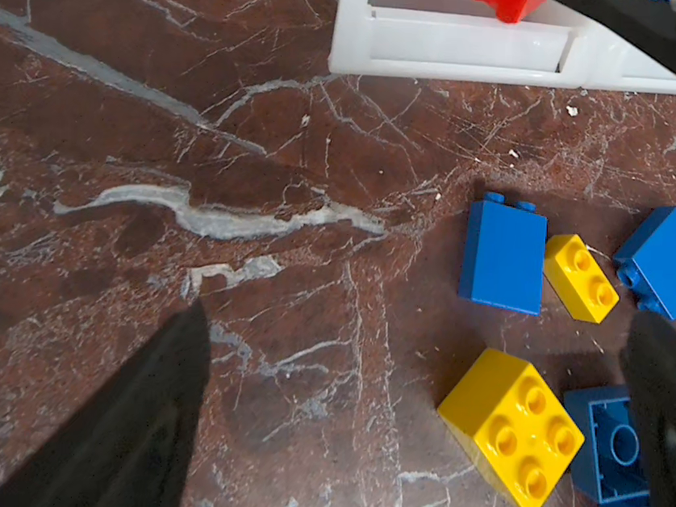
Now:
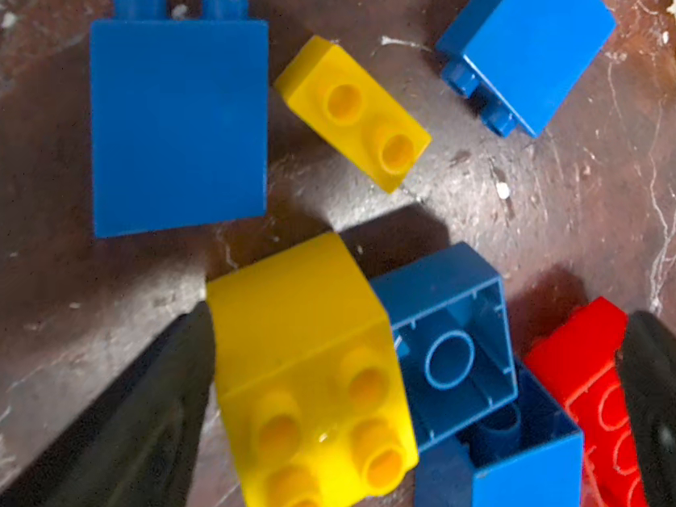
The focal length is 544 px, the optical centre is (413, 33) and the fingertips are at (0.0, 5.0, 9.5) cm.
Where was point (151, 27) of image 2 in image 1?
[504, 207]
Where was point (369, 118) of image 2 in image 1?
[593, 276]
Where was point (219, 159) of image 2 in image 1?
[522, 273]
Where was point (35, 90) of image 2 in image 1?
[441, 230]
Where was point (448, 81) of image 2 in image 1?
[623, 277]
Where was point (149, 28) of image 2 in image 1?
[504, 208]
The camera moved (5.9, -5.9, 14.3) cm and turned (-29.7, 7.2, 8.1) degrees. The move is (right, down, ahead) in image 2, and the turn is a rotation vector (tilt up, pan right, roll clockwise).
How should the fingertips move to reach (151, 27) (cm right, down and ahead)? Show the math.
Same point in image 1: (504, 207)
Lens distortion: small
With the camera's turn undone = (504, 207) rotated by (29.7, -7.2, -8.1) degrees = (435, -91)
Parallax in x = 435 − 151 = 284 px
Pixels from centre = 435 − 413 = 22 px
Depth = (focal length × move right − pixels from centre × move ahead) ÷ parallax = (544 × 5.9 − 22 × 14.3) ÷ 284 = (3209.6 − 314.6) ÷ 284 = 2895 ÷ 284 = 10.2 cm
Right of the camera = (x − centre x) × depth ÷ focal length = (151 − 413) × 10.2 ÷ 544 = -4.9 cm
Down from the camera = (y − centre y) × depth ÷ focal length = (27 − 33) × 10.2 ÷ 544 = -0.1 cm
Offset = (right, down, depth) − fingertips = (-4.9, -0.1, 10.2) − (0.0, 5.0, 9.5) = (-4.9, -5.1, 0.7) cm
Between the fingers? no
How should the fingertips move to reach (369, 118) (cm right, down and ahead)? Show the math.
Same point in image 1: (593, 276)
Lens distortion: small, but non-square pixels can throw off triangulation
Depth ≈ 11.7 cm
Right of the camera = (x − centre x) × depth ÷ focal length = (369 − 413) × 11.7 ÷ 544 = -0.9 cm
Down from the camera = (y − centre y) × depth ÷ focal length = (118 − 33) × 11.7 ÷ 544 = 1.8 cm
Offset = (right, down, depth) − fingertips = (-0.9, 1.8, 11.7) − (0.0, 5.0, 9.5) = (-0.9, -3.2, 2.2) cm
Between the fingers? no
